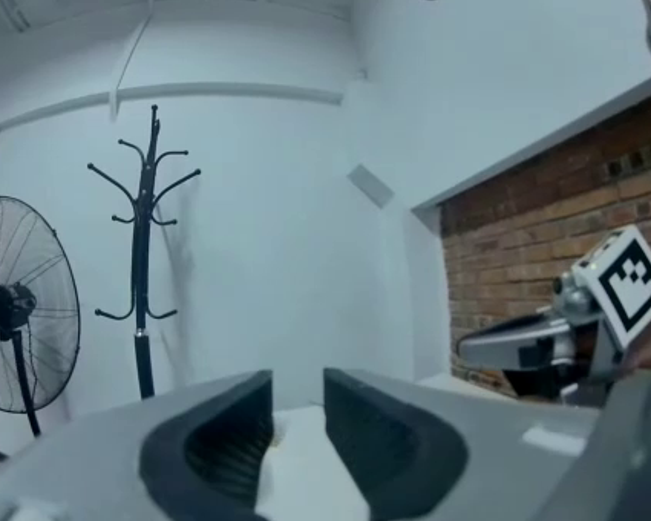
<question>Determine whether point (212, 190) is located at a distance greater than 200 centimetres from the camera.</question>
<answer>no</answer>
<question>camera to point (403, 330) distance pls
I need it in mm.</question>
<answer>967 millimetres</answer>
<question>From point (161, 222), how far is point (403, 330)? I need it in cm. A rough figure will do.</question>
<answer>104 centimetres</answer>
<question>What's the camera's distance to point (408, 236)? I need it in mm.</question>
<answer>966 millimetres</answer>
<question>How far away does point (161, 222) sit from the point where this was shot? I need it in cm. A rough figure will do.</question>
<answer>68 centimetres</answer>
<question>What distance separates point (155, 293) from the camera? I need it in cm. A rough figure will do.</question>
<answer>76 centimetres</answer>
